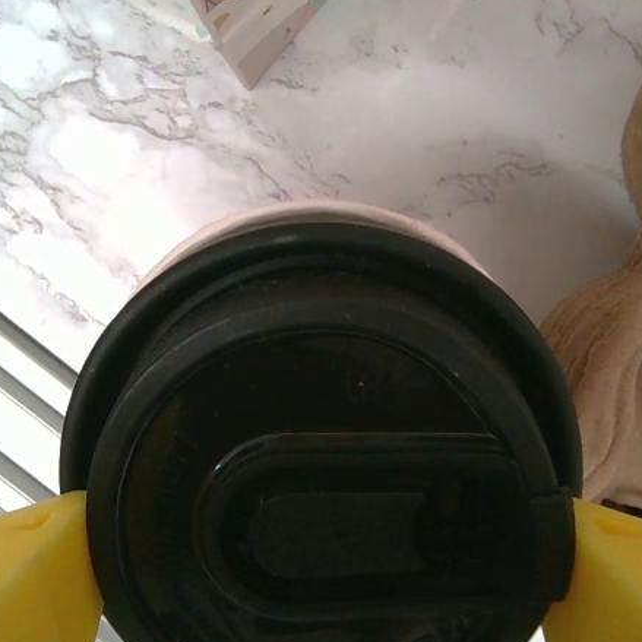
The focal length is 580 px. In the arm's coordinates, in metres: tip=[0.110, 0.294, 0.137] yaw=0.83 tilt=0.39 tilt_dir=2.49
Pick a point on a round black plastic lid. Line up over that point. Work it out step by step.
Round black plastic lid: at (325, 446)
Spot straight below the gripper: (320, 523)
Offset right in the picture ~ 0.001 m
Offset up in the picture ~ 0.017 m
Picture right, in the arm's axes = (cos(yaw), sin(yaw)) = (cos(0.83), sin(0.83)) = (0.675, 0.738)
Picture up, in the arm's axes = (-sin(yaw), cos(yaw)) = (-0.738, 0.675)
Move = offset right * picture right + offset up * picture up = 0.001 * (0.675, 0.738) + 0.017 * (-0.738, 0.675) = (-0.012, 0.012) m
Target = tip + move = (0.110, 0.294) + (-0.012, 0.012) = (0.098, 0.306) m
Distance to move = sqrt((-0.012)**2 + 0.012**2) = 0.017 m
Lined up before the move (within 0.02 m)? 0.017 < 0.02, so yes
